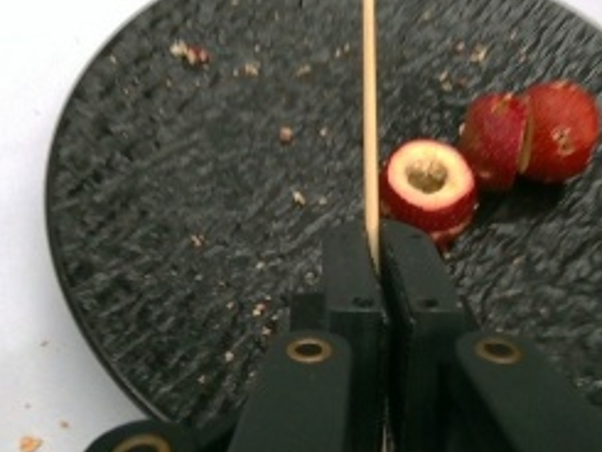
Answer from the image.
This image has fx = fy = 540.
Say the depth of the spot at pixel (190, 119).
0.175 metres

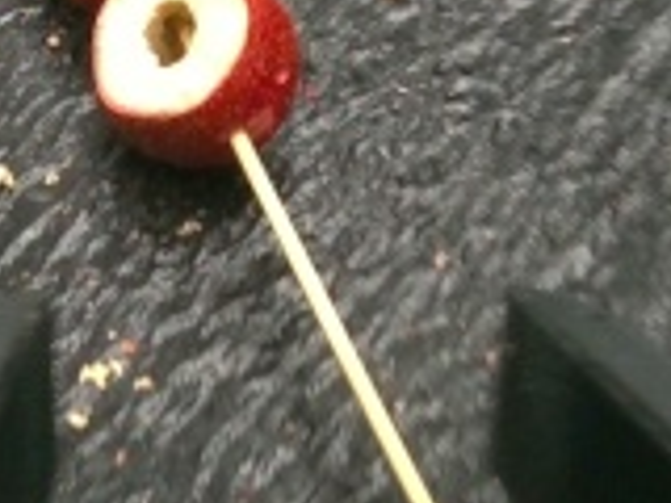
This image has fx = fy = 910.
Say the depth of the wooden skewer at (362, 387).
0.120 metres

